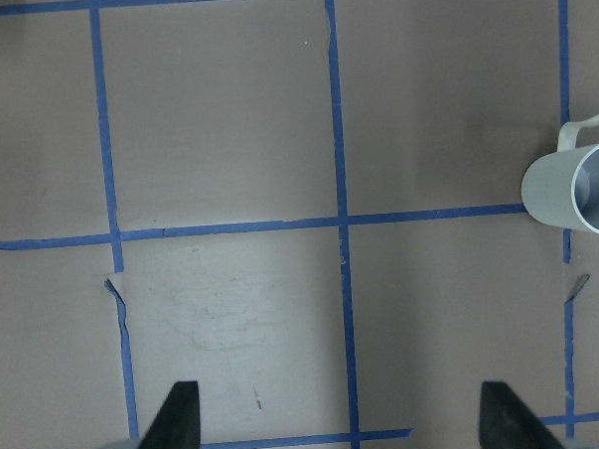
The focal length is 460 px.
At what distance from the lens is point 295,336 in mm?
496

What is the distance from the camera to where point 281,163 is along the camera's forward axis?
18.96 inches

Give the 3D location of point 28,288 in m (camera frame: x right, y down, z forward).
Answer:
(-0.288, 0.068, 0.488)

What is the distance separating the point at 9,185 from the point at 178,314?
8.69 inches

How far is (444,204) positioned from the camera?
19.18 inches

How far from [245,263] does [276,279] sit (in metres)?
0.037

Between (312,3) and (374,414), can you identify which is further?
(374,414)

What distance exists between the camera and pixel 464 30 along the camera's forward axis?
1.553 feet

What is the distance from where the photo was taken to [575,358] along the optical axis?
19.78 inches

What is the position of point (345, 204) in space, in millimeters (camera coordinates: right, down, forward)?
(48, -22, 486)

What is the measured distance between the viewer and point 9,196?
480 millimetres

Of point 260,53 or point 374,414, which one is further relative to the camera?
point 374,414

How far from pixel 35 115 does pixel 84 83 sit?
61 mm

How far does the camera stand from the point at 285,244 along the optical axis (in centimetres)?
48.8

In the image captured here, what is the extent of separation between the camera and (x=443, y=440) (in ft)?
1.666

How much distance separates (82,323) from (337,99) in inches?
14.13

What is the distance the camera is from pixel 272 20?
47.0 centimetres

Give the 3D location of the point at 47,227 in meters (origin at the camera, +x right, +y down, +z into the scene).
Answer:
(-0.265, 0.004, 0.483)

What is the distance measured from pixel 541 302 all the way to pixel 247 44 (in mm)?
416

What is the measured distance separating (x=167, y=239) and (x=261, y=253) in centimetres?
10.1
